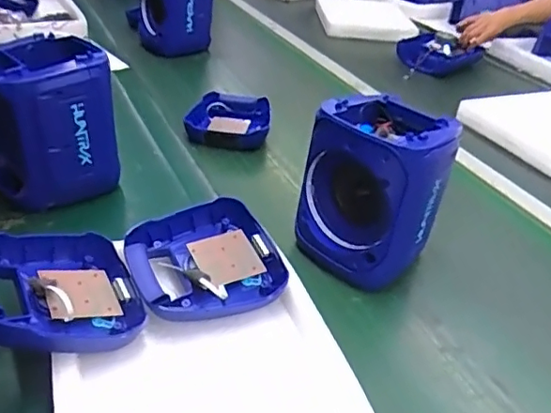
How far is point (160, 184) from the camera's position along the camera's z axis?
3.376 ft

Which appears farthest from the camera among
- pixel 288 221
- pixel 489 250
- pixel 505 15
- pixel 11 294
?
pixel 505 15

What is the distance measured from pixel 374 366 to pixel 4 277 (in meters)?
0.458

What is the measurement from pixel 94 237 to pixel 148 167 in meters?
0.379

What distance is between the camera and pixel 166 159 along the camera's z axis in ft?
3.321

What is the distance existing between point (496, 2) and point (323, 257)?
1412mm

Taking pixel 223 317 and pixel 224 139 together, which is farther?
pixel 224 139

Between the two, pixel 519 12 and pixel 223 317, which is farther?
pixel 519 12

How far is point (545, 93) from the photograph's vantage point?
1404mm

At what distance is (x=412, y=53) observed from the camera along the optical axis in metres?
1.777

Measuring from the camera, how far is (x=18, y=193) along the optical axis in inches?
34.88

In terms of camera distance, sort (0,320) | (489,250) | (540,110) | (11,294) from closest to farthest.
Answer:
1. (0,320)
2. (11,294)
3. (489,250)
4. (540,110)

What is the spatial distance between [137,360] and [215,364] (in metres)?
0.088

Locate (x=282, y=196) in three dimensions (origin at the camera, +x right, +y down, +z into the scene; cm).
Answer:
(1.2, -1.8, 105.2)

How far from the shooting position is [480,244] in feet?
2.889

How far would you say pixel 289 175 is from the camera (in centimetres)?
106.3

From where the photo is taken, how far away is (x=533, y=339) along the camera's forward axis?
864mm

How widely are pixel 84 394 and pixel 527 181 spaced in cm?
91.2

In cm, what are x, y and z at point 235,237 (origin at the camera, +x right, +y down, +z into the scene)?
(-5.2, 4.1, 72.4)

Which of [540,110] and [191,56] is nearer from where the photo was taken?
[540,110]

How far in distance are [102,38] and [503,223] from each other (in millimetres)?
1163

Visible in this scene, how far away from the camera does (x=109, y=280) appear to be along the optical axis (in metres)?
0.649

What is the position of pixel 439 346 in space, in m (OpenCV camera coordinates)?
(0.204, 0.175, 0.714)
